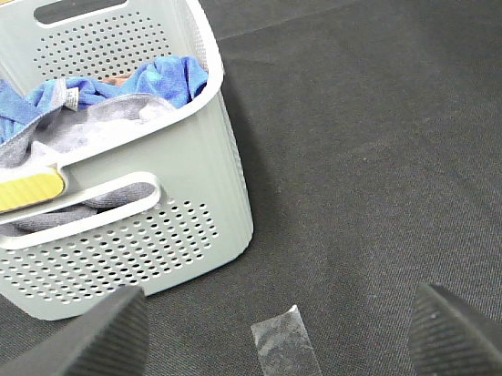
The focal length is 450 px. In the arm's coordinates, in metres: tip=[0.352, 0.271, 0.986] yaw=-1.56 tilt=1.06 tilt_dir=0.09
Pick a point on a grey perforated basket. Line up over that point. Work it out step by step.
Grey perforated basket: pixel (144, 246)
Going straight down, the gripper lands: below the image
Gap right in the image: about -0.135 m
Gap up in the image: about 0.156 m
Image right, in the arm's axes = (cos(yaw), sin(yaw)) = (cos(-1.56), sin(-1.56)) = (0.011, -1.000)
Image up, in the arm's axes = (-sin(yaw), cos(yaw)) = (1.000, 0.011)
Move = gap right * image right + gap up * image up = -0.135 * (0.011, -1.000) + 0.156 * (1.000, 0.011) = (0.155, 0.137) m
Goal = tip + move = (0.352, 0.271) + (0.155, 0.137) = (0.507, 0.408) m
Length of the move = sqrt(0.155^2 + 0.137^2) = 0.207 m
Already lined up (within 0.02 m)? 0.207 >= 0.02, so no
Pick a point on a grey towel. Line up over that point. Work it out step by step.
Grey towel: pixel (96, 125)
Going straight down, the gripper lands: below the image
Gap right in the image: about -0.212 m
Gap up in the image: about 0.307 m
Image right, in the arm's axes = (cos(yaw), sin(yaw)) = (cos(-1.56), sin(-1.56)) = (0.011, -1.000)
Image up, in the arm's axes = (-sin(yaw), cos(yaw)) = (1.000, 0.011)
Move = gap right * image right + gap up * image up = -0.212 * (0.011, -1.000) + 0.307 * (1.000, 0.011) = (0.305, 0.215) m
Goal = tip + move = (0.352, 0.271) + (0.305, 0.215) = (0.657, 0.486) m
Length of the move = sqrt(0.305^2 + 0.215^2) = 0.373 m
Already lined up (within 0.02 m)? 0.373 >= 0.02, so no
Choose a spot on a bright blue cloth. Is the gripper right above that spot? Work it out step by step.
Bright blue cloth: pixel (171, 80)
Going straight down, the gripper lands: below the image
Gap right in the image: about -0.144 m
Gap up in the image: about 0.380 m
Image right, in the arm's axes = (cos(yaw), sin(yaw)) = (cos(-1.56), sin(-1.56)) = (0.011, -1.000)
Image up, in the arm's axes = (-sin(yaw), cos(yaw)) = (1.000, 0.011)
Move = gap right * image right + gap up * image up = -0.144 * (0.011, -1.000) + 0.380 * (1.000, 0.011) = (0.378, 0.148) m
Goal = tip + move = (0.352, 0.271) + (0.378, 0.148) = (0.730, 0.419) m
Length of the move = sqrt(0.378^2 + 0.148^2) = 0.406 m
Lined up (within 0.02 m)? 0.406 >= 0.02, so no
